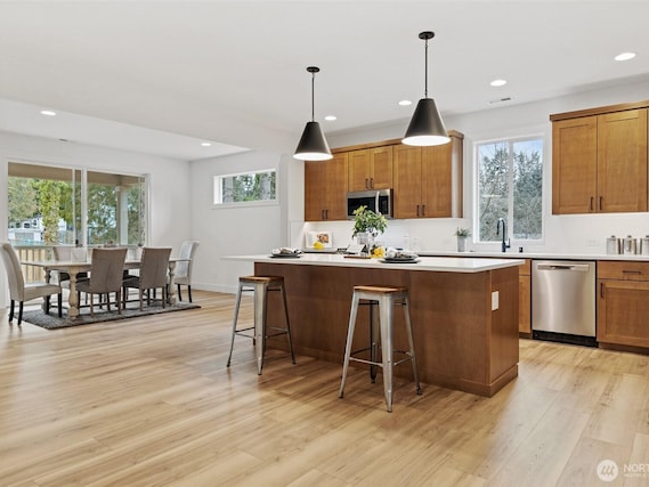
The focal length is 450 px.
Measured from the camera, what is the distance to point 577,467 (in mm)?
2037

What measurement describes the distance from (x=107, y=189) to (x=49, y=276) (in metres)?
2.48

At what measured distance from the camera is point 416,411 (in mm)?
2718

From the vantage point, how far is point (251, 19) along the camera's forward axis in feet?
10.7

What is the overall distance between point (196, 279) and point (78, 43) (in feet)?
20.3

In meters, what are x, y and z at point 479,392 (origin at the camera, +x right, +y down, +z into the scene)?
(1.04, 1.00, 2.97)

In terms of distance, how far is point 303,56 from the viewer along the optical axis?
3.90 meters

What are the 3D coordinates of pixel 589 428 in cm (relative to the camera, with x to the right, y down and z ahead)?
(148, 103, 245)

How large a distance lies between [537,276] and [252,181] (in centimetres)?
550

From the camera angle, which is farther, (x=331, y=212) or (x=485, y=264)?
(x=331, y=212)

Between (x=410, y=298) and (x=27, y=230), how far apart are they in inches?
268

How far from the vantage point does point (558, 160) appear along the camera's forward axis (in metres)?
4.71

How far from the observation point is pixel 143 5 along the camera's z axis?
3074 mm

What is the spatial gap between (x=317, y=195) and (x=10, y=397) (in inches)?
181

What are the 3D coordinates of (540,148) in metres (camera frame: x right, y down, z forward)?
(2.55, -1.12, 5.21)

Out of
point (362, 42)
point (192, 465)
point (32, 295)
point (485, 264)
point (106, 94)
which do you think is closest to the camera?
point (192, 465)

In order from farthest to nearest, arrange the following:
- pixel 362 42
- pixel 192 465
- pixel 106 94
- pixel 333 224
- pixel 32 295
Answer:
pixel 333 224 → pixel 32 295 → pixel 106 94 → pixel 362 42 → pixel 192 465

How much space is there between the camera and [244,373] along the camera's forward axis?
3.52 meters

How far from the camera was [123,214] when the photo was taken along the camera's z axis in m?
8.69

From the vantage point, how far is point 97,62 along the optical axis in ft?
13.5

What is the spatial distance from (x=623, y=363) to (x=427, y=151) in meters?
3.16

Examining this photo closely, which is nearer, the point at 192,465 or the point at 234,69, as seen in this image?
the point at 192,465
